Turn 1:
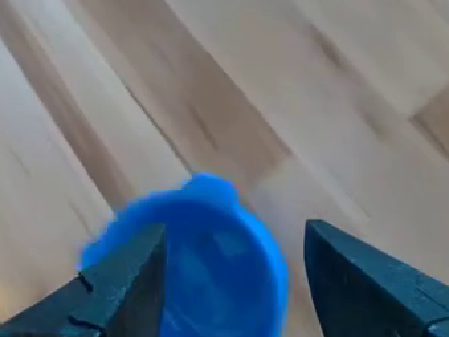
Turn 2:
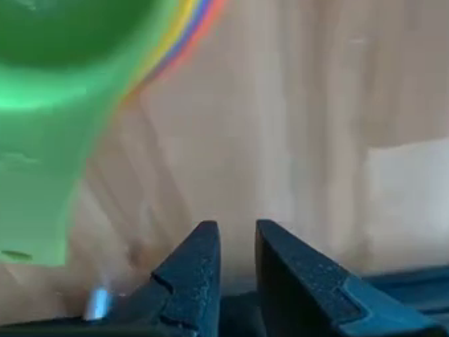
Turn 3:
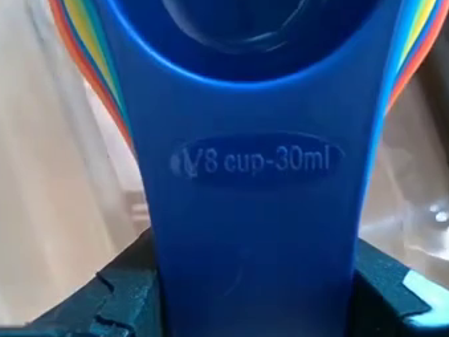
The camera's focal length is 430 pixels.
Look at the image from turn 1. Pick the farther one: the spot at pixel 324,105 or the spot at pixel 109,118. the spot at pixel 109,118
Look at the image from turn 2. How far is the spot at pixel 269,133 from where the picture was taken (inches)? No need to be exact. around 7 inches
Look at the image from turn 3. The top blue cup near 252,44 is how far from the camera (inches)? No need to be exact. around 3 inches
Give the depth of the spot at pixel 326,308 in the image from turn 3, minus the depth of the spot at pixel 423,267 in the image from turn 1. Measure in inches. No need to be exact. -4 inches
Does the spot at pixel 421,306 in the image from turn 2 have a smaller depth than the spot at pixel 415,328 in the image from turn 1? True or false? false
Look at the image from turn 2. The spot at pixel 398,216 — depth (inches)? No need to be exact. around 8 inches
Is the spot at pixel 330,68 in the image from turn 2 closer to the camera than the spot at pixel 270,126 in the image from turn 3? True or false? false
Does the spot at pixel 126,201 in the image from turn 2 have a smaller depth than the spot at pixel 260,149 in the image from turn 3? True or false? false
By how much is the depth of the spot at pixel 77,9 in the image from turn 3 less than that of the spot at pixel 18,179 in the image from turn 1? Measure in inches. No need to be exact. 7 inches
